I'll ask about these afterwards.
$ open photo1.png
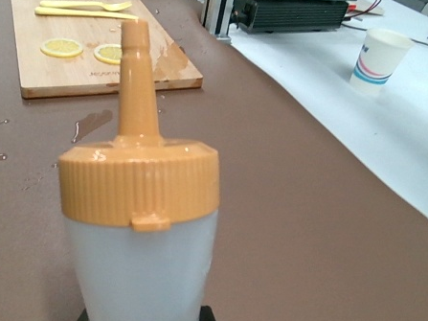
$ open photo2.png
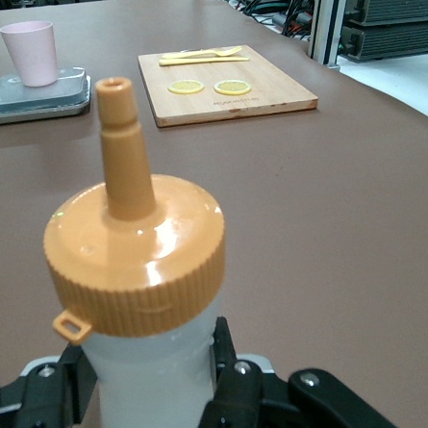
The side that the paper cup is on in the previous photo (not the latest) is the right.
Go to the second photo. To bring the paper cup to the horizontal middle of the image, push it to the right.
